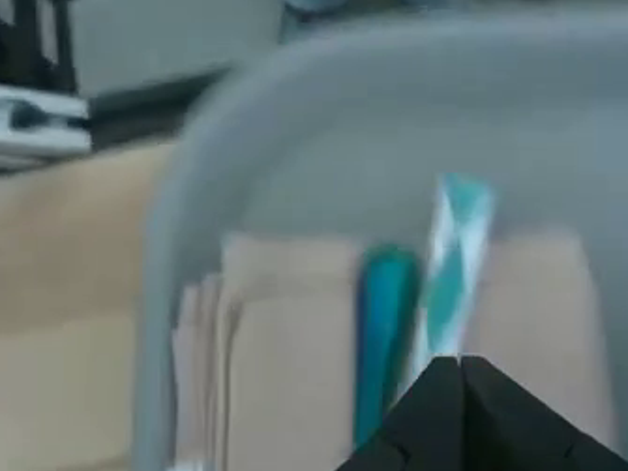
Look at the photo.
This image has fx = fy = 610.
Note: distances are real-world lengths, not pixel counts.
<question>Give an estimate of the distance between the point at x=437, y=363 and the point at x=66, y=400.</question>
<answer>5.5 inches</answer>
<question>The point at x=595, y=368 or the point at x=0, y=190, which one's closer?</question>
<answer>The point at x=595, y=368</answer>
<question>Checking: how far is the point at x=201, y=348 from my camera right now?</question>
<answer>7.1 inches</answer>
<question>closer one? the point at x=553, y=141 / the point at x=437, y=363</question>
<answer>The point at x=437, y=363</answer>
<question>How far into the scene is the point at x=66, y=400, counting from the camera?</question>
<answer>7.8 inches</answer>
